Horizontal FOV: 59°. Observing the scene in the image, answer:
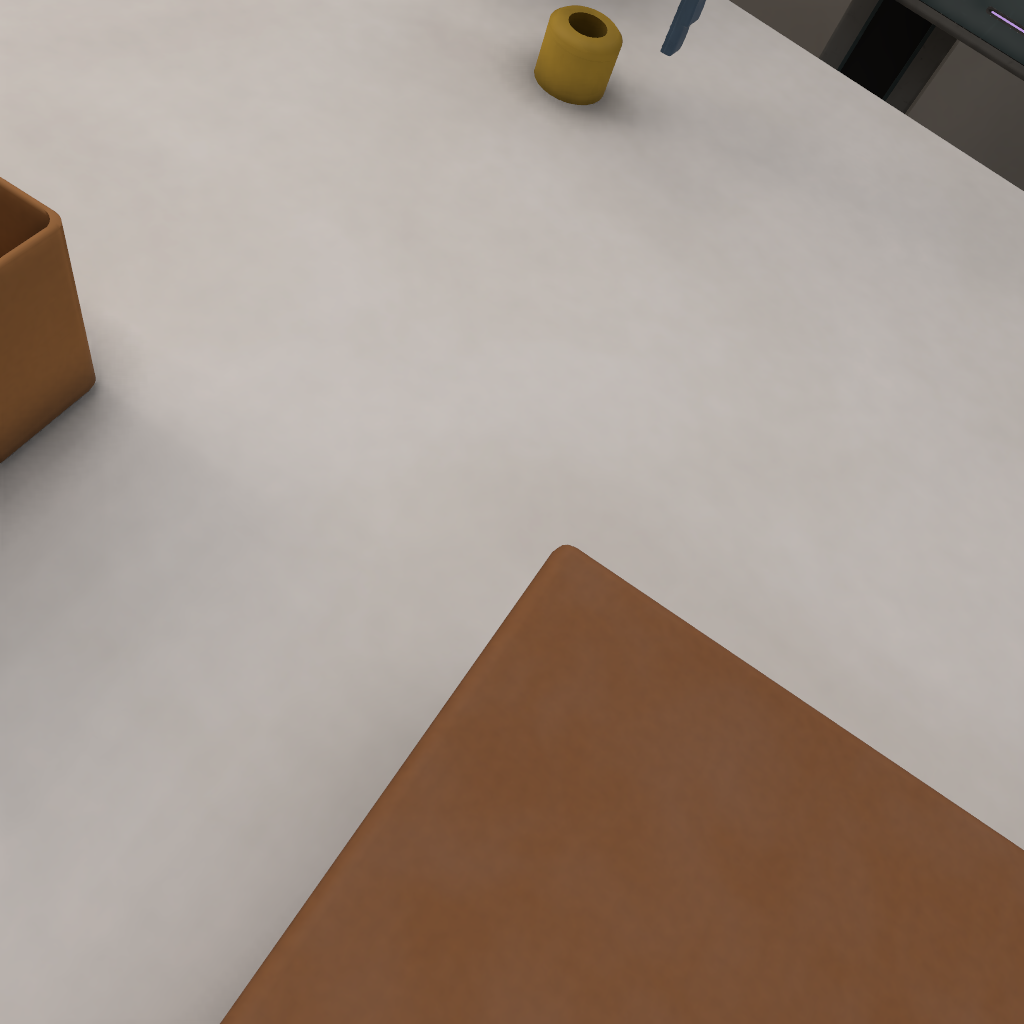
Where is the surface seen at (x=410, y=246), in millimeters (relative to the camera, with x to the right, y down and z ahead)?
(-76, -199, 675)

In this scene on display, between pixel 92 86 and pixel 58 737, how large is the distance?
49.7 cm

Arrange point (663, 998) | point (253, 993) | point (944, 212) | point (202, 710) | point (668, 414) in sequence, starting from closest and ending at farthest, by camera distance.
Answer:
point (253, 993) < point (663, 998) < point (202, 710) < point (668, 414) < point (944, 212)

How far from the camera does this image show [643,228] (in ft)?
2.471

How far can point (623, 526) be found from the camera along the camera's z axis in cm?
59.4

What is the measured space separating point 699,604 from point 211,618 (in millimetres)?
297

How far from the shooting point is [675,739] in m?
0.373

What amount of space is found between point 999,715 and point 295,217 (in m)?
0.597

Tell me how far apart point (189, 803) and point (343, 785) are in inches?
2.96

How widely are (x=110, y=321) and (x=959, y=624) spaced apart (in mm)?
601

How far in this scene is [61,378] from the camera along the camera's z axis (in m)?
0.511

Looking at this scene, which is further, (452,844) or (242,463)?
(242,463)

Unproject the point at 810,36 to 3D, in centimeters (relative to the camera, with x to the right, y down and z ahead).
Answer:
(56.4, -89.9, 170.6)

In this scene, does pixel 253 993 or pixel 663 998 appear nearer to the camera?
pixel 253 993

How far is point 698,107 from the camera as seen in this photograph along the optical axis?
0.864 meters

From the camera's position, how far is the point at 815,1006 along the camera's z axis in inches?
13.11

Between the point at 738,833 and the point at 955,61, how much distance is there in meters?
1.691

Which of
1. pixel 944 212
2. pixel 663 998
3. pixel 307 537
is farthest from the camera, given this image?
pixel 944 212

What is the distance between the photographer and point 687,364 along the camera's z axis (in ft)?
2.248

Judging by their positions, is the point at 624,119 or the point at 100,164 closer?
the point at 100,164

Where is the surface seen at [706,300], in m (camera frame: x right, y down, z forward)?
(0.157, -0.170, 0.727)

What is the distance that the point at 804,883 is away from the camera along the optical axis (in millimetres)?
356

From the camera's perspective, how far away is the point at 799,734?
0.389m
